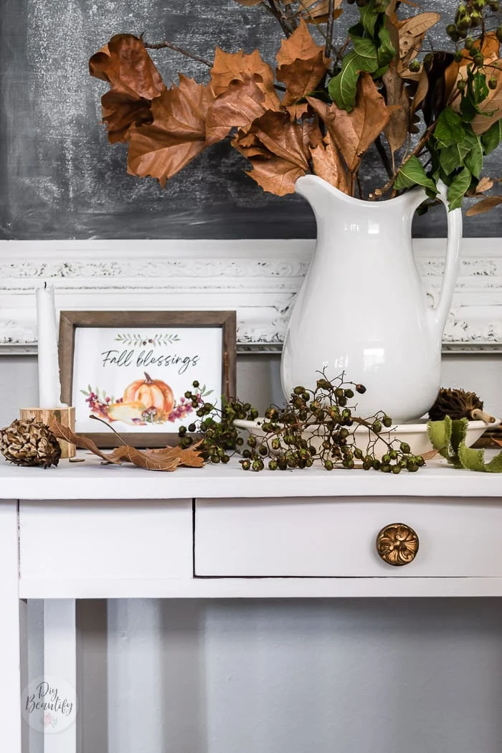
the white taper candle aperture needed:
2 centimetres
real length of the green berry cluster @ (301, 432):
25 centimetres
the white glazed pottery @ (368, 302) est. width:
23 centimetres
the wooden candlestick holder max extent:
8 centimetres
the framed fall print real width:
22 centimetres
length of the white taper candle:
14 centimetres
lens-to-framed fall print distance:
126 centimetres
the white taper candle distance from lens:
115 centimetres
